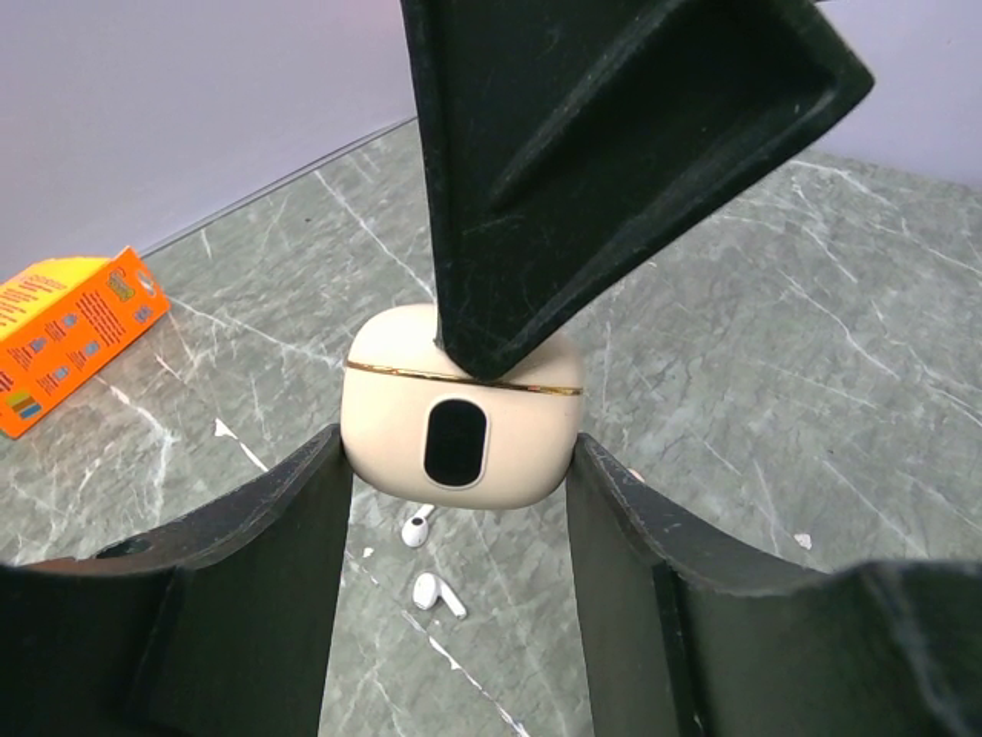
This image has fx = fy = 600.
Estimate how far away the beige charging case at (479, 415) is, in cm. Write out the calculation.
Physical size ≈ 5.0 cm
Edge pixels: (344, 384), (574, 438)
Apparent size = √((574 − 344)² + (438 − 384)²) = 236 px
Distance = focal length × physical size ÷ apparent size = 600 × 5.0 ÷ 236 = 12.7 cm
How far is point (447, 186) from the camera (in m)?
0.10
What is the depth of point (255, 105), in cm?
66.4
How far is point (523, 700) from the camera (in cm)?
28.6
